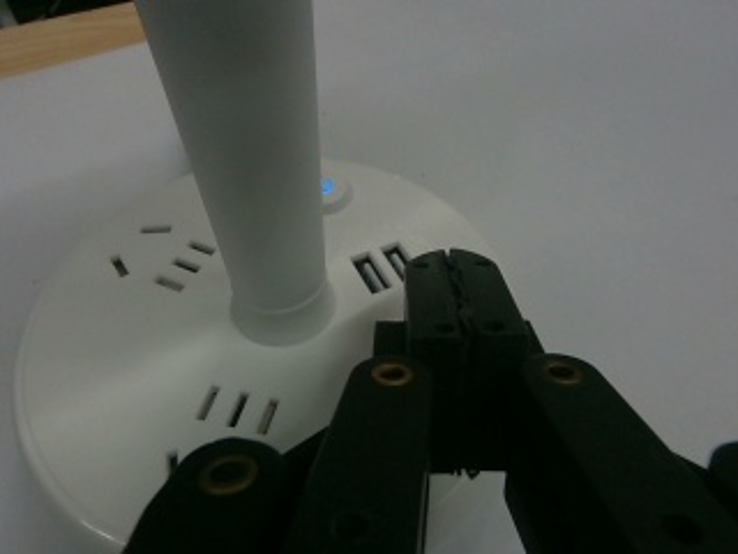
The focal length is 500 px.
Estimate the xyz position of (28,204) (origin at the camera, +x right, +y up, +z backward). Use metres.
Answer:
(-0.121, 0.026, -0.185)

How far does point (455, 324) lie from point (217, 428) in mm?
54

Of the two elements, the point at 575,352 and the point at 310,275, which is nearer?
the point at 310,275

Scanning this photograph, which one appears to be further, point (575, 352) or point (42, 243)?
point (42, 243)

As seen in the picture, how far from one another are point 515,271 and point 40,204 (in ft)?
0.556

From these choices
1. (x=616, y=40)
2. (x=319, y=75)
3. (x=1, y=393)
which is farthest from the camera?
(x=616, y=40)

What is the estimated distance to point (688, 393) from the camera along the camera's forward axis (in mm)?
141

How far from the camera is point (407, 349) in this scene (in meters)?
0.081

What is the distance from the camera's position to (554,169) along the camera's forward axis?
0.204 meters

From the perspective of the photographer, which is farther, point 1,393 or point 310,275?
point 1,393

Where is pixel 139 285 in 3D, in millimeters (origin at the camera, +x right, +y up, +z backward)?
(-55, -2, -125)

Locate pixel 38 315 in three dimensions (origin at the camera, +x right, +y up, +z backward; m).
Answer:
(-0.076, -0.009, -0.119)

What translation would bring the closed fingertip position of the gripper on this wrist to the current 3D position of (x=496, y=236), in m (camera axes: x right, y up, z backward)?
(0.030, 0.022, -0.066)

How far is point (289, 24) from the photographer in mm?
60

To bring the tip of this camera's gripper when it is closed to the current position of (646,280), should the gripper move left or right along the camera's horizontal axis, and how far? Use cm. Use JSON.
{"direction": "right", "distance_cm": 8.0}

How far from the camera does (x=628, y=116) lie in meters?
0.231

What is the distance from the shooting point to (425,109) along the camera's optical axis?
228 mm

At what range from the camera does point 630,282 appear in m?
0.167

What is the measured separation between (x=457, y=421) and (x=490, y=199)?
128 mm

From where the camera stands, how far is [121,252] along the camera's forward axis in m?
0.132

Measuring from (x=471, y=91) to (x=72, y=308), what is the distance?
0.194 meters

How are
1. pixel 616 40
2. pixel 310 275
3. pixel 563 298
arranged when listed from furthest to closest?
1. pixel 616 40
2. pixel 563 298
3. pixel 310 275

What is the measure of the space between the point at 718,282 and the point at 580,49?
0.542ft

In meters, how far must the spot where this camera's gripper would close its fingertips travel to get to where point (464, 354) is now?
0.036

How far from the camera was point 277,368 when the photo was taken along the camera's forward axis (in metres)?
0.111

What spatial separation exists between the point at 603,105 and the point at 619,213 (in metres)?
0.078

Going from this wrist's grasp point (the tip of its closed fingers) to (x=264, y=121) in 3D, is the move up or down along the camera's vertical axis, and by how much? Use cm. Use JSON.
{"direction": "up", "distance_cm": 3.0}
